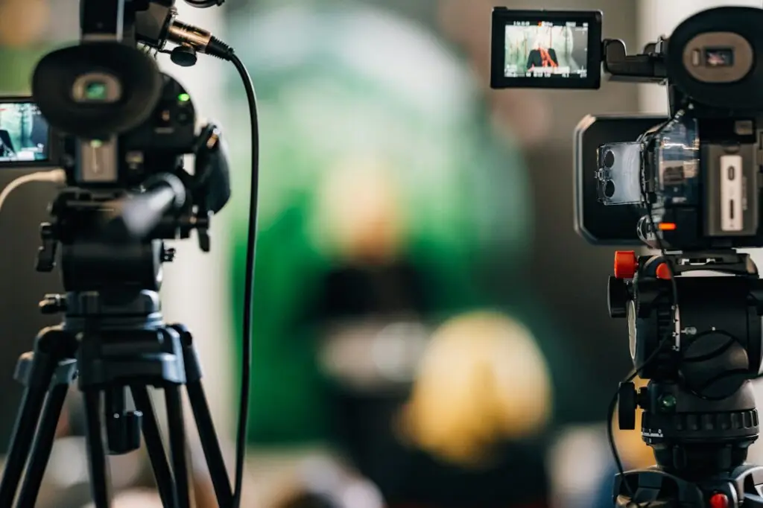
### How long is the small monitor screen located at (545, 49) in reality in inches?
4

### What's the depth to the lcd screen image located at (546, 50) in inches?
43

